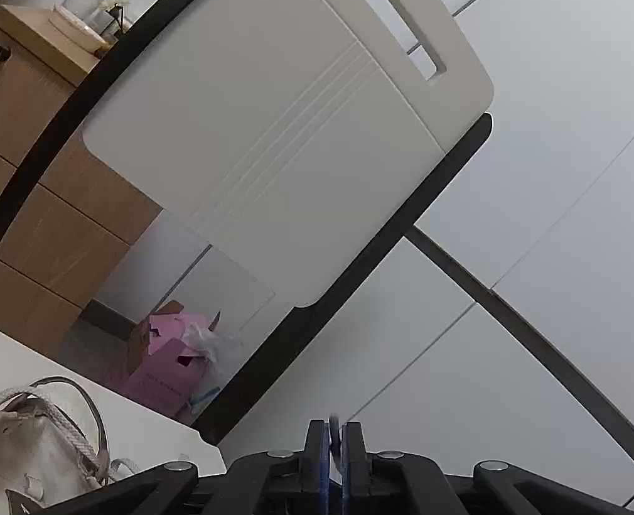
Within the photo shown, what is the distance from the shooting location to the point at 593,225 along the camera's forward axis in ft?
1.97

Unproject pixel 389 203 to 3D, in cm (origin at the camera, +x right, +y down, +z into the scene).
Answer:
(7.7, -5.9, 49.7)

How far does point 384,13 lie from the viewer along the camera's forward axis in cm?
113.4

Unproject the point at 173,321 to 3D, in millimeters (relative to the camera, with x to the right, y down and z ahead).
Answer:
(-306, 130, 963)

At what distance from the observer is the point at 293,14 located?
1.248ft

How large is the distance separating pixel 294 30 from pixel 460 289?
18.07 inches

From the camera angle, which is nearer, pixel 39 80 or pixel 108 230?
pixel 39 80

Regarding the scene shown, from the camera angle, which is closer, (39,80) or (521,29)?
(39,80)

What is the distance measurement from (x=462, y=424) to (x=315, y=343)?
0.32 m

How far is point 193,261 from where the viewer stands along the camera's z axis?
4.218ft

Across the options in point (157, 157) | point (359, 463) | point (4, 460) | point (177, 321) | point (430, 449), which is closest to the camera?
point (359, 463)

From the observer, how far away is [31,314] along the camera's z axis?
0.69 meters

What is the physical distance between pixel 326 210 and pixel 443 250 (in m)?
0.35

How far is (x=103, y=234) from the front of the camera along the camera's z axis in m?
0.69

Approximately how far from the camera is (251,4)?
0.36 meters

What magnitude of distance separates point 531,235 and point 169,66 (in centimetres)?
55.3

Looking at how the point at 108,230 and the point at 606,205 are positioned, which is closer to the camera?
the point at 606,205

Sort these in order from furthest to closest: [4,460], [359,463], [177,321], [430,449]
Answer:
[177,321] → [430,449] → [4,460] → [359,463]

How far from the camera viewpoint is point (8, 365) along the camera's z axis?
0.34 meters

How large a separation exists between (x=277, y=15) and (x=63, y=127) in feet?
0.66

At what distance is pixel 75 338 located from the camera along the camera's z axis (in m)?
1.11

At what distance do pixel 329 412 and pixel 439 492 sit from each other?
664 mm

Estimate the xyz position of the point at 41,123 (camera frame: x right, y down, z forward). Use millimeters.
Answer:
(-389, -203, 570)
